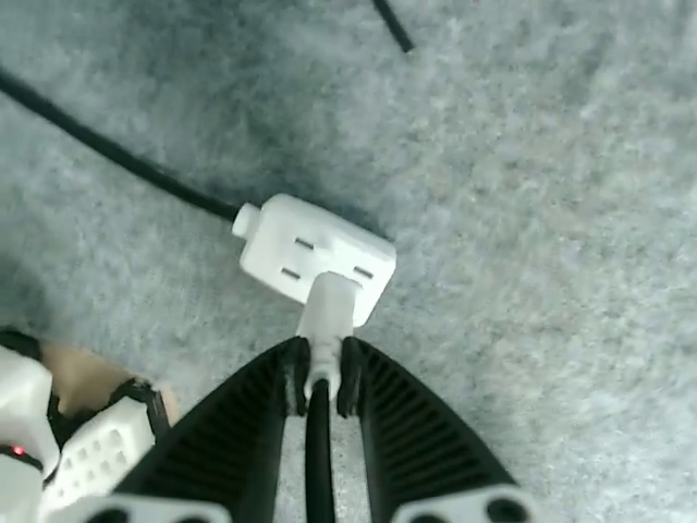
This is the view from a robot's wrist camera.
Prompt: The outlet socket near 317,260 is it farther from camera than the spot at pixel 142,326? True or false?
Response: false

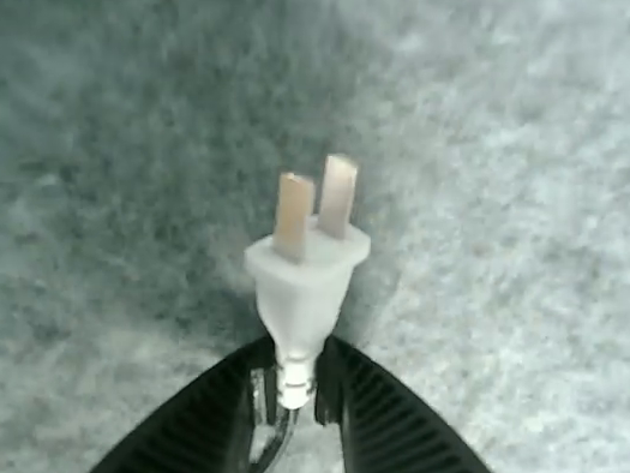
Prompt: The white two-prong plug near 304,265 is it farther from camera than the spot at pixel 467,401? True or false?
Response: false

